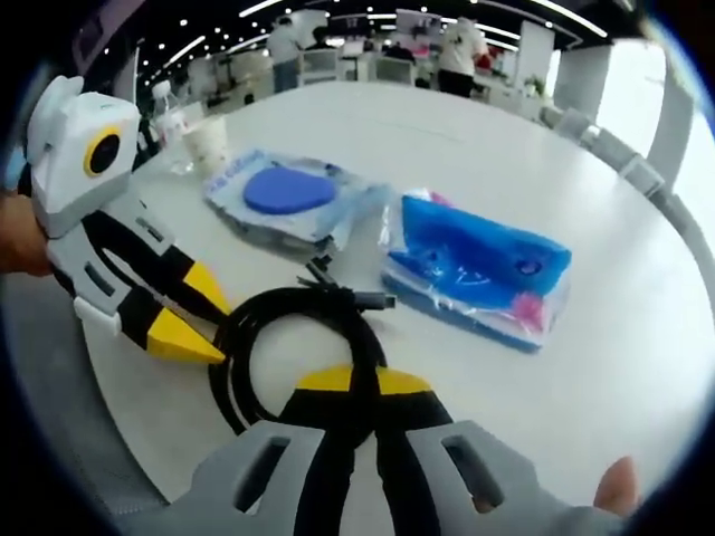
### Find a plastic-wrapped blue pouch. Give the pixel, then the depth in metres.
<480, 266>, 0.15 m

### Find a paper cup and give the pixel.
<206, 143>

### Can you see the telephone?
no

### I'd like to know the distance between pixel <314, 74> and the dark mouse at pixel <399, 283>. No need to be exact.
I can't spot any dark mouse.

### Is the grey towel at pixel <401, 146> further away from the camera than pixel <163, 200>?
I can't see the grey towel here.

